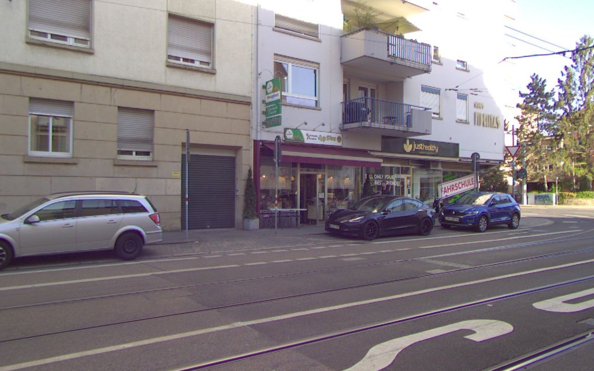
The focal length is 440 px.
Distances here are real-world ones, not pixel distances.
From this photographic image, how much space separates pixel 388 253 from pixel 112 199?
6509 millimetres

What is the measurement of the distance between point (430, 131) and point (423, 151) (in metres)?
1.01

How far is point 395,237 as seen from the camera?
14.8 metres

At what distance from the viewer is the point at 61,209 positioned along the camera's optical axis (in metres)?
10.4

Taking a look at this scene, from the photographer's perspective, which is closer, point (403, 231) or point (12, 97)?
point (12, 97)

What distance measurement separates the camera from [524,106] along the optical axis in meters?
59.2

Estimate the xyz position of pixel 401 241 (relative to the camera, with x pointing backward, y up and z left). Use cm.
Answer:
(-1354, -161, -314)

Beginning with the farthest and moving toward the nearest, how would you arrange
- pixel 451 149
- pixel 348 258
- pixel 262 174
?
pixel 451 149 → pixel 262 174 → pixel 348 258

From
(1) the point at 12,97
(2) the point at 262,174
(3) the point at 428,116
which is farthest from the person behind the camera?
(3) the point at 428,116

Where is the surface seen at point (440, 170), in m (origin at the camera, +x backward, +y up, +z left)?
(-29.84, 0.97, -9.41)

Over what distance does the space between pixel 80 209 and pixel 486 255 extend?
902 centimetres

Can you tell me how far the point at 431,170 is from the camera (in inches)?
1013

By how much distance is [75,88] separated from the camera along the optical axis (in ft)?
42.1

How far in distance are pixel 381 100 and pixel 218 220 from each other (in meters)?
10.9

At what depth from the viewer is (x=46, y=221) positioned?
29.5ft

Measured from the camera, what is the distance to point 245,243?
1238cm

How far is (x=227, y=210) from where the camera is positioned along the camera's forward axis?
53.8 feet

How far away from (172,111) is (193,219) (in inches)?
148

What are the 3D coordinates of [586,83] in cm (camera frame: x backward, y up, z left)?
(-5433, 1164, -3411)

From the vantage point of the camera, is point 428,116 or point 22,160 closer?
point 22,160

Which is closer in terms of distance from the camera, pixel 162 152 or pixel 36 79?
pixel 36 79

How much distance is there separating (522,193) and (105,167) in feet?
193

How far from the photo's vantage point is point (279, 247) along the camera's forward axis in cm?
1185
